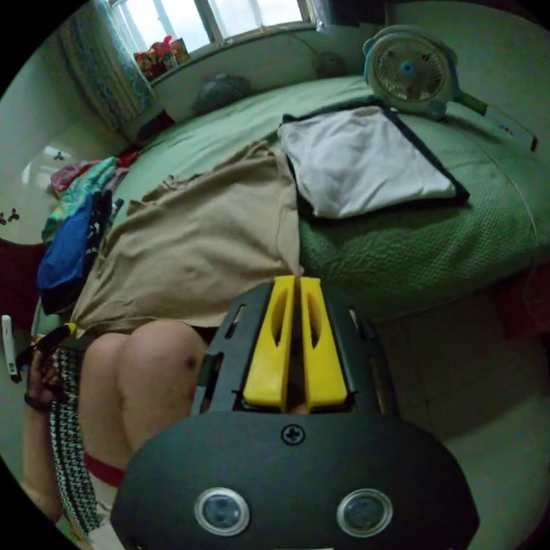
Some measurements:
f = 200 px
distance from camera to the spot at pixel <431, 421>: 0.45 m
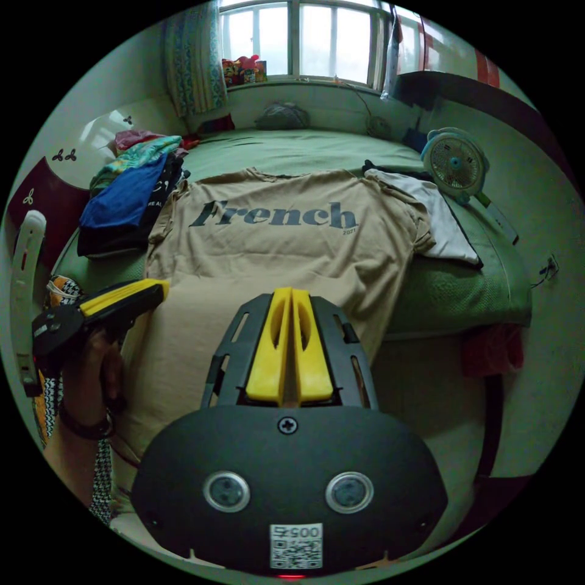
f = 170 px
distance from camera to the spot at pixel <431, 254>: 0.29 m
